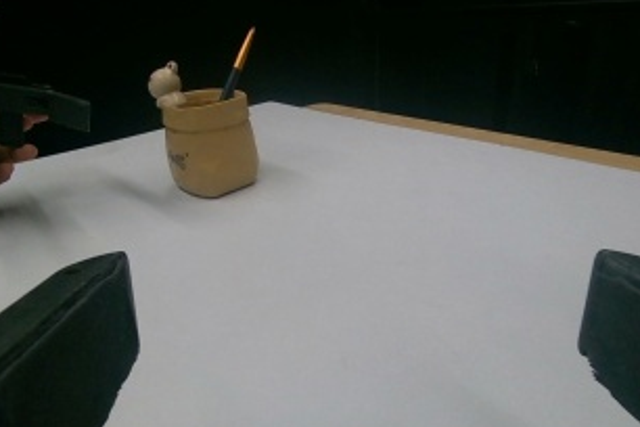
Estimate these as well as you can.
How wide is the cup where the fingers would close on it (cm)? Number only.
7.2
